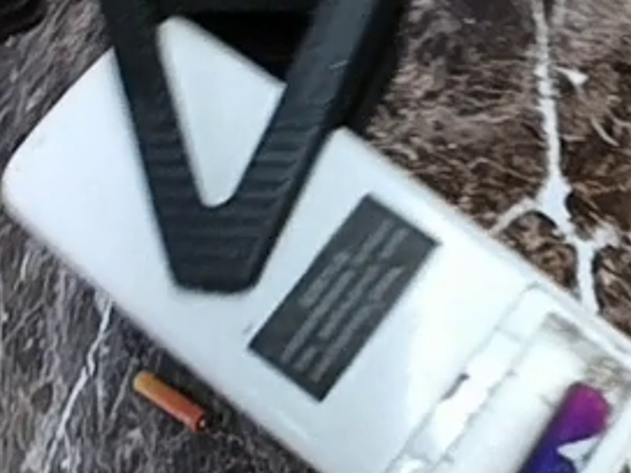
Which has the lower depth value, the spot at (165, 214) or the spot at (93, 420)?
Looking at the spot at (165, 214) and the spot at (93, 420), the camera sits closer to the spot at (165, 214).

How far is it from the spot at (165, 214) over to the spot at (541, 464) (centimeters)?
The spot at (165, 214) and the spot at (541, 464) are 8.0 cm apart.

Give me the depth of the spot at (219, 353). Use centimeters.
Along the camera's viewing axis, the spot at (219, 353) is 14.0 cm out.

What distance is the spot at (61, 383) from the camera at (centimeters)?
The spot at (61, 383) appears at a camera distance of 39.1 cm.

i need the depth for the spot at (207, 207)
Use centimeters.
Along the camera's viewing axis, the spot at (207, 207) is 14.3 cm out.

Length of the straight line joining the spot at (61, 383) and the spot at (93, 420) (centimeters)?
The direct distance between the spot at (61, 383) and the spot at (93, 420) works out to 3.2 cm.

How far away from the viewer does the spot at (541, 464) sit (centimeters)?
Measured from the camera, the spot at (541, 464) is 12.9 cm away.

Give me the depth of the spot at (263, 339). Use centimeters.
In this image, the depth of the spot at (263, 339) is roughly 14.0 cm.

